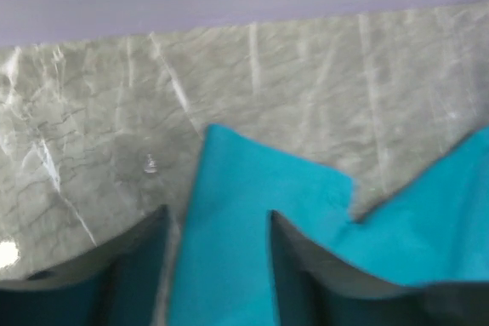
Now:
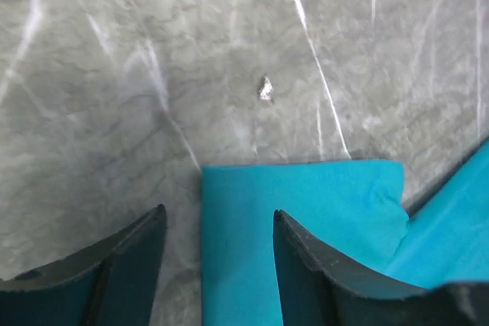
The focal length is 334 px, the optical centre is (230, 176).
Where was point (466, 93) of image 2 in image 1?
[364, 142]
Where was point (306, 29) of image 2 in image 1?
[188, 112]
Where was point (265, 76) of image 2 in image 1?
[149, 154]
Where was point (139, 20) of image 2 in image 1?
[34, 126]
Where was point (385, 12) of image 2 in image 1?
[268, 87]
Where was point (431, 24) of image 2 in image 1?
[318, 89]
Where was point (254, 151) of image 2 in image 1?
[142, 215]
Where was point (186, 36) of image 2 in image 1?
[76, 132]
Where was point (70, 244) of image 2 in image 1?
out of view
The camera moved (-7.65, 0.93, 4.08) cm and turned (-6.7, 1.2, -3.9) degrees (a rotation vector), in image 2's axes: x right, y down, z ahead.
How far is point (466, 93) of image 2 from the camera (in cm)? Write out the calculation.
Same point in image 1: (364, 142)
Lens distortion: small
With the camera's turn undone = (364, 142) rotated by (6.7, -1.2, 3.9) degrees = (362, 111)
Parallax in x = 362 - 466 = -104 px
Pixels from centre = 362 - 230 = 132 px
Depth = (focal length * move right - pixels from centre * move ahead) / parallax = (334 * (-7.65) - 132 * 4.08) / (-104) = (-2555.1 - 538.56) / (-104) = -3093.66 / (-104) = 29.7 cm
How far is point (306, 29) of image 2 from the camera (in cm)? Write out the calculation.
Same point in image 1: (188, 112)
Lens distortion: small
With the camera's turn undone = (188, 112) rotated by (6.7, -1.2, 3.9) degrees = (185, 67)
Parallax in x = 185 - 306 = -121 px
Pixels from centre = 185 - 230 = -45 px
Depth = (focal length * move right - pixels from centre * move ahead) / parallax = (334 * (-7.65) - (-45) * 4.08) / (-121) = (-2555.1 - (-183.6)) / (-121) = -2371.5 / (-121) = 19.6 cm
